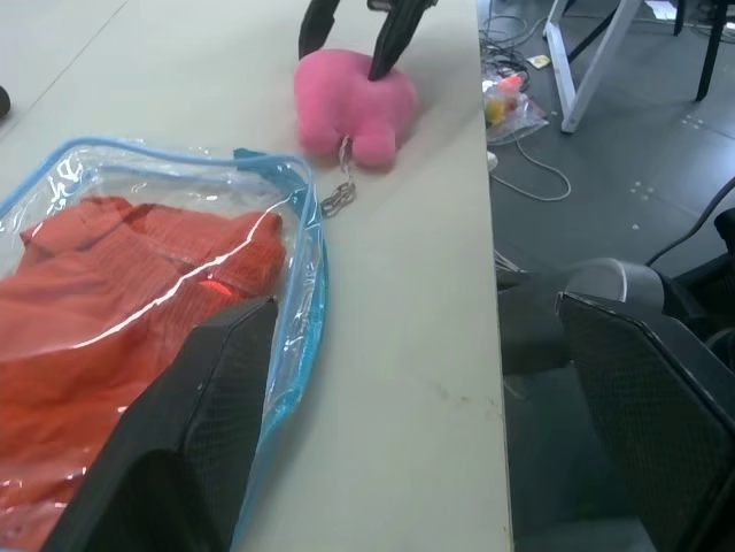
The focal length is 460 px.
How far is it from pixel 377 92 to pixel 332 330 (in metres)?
0.180

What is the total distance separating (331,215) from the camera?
31.3cm

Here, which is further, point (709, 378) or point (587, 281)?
point (587, 281)

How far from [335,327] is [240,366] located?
19.2 cm

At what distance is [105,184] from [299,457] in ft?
0.807

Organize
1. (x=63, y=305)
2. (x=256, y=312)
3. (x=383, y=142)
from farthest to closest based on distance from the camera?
(x=383, y=142)
(x=63, y=305)
(x=256, y=312)

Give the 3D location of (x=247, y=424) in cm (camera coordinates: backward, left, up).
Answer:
(-7.7, 2.0, -2.5)

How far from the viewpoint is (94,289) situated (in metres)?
0.228

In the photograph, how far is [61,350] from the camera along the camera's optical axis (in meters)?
0.204

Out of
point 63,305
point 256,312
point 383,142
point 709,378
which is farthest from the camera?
point 383,142

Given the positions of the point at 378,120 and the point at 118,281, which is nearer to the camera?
the point at 118,281

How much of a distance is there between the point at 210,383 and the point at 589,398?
71mm

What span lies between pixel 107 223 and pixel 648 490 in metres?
0.280

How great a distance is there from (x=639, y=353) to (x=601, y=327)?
0.037 ft

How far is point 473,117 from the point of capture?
1.280 feet

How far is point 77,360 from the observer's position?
20.4 centimetres

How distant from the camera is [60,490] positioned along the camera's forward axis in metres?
0.185

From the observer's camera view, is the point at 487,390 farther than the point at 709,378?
Yes

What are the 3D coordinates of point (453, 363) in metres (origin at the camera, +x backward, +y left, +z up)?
(-0.262, -0.050, -0.050)

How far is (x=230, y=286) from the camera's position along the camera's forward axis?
0.794 ft

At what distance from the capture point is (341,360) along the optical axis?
256mm

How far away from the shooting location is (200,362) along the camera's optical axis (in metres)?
0.068

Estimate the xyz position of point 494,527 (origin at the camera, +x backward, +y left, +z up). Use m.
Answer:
(-0.214, -0.061, -0.119)
